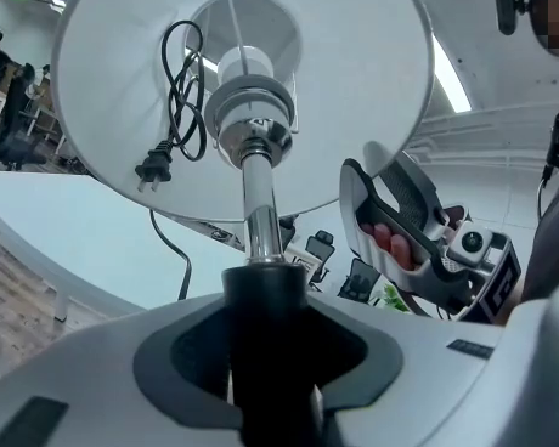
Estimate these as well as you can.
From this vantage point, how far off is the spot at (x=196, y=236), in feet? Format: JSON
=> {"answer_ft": 2.5}
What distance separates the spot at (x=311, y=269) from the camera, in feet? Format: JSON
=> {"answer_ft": 8.3}
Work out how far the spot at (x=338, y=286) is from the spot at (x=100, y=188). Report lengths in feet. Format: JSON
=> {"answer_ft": 12.4}
